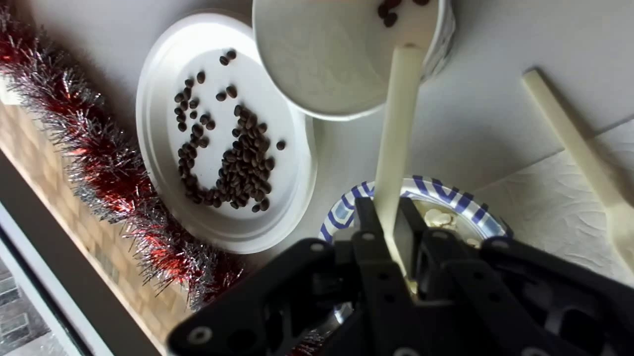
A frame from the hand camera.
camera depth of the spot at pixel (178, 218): 40.2 cm.
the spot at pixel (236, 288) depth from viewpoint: 10.2 cm.
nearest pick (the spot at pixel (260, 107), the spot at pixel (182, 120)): The spot at pixel (260, 107).
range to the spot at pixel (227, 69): 34.5 cm.
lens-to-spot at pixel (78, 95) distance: 43.5 cm.
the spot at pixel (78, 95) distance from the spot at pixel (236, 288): 44.6 cm.
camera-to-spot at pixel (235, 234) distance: 37.2 cm.
